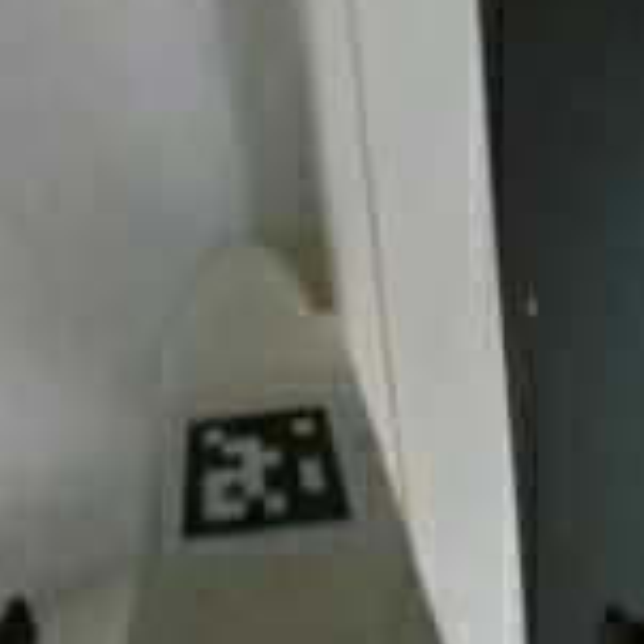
Comparing the point at (394,240) and the point at (556,445), the smaller distance from the camera belongs to the point at (394,240).
Comparing the point at (300,501) and the point at (275,138), the smaller distance from the camera belongs to the point at (300,501).
Comparing the point at (283,368) and the point at (36,364), the smaller distance from the camera belongs to the point at (283,368).
